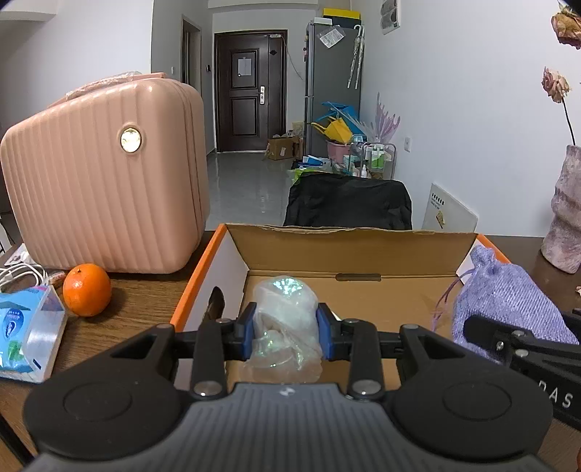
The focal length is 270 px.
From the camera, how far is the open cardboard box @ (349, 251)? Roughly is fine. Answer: Roughly 314 mm.
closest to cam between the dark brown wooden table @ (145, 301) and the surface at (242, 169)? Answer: The dark brown wooden table @ (145, 301).
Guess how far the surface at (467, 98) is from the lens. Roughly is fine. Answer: Roughly 878 mm.
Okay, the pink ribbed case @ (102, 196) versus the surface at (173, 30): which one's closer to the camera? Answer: The pink ribbed case @ (102, 196).
